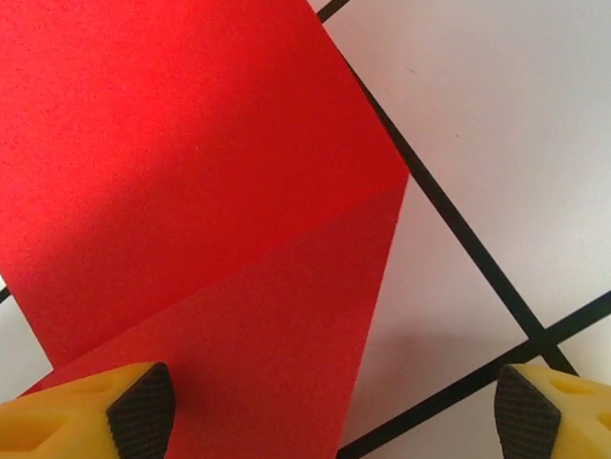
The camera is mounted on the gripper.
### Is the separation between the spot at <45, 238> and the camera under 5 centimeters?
No

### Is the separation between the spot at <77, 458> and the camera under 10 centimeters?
Yes

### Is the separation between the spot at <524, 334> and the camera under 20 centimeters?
Yes

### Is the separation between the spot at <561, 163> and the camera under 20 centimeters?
Yes

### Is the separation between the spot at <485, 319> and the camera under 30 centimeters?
Yes

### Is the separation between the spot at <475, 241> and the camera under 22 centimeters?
Yes

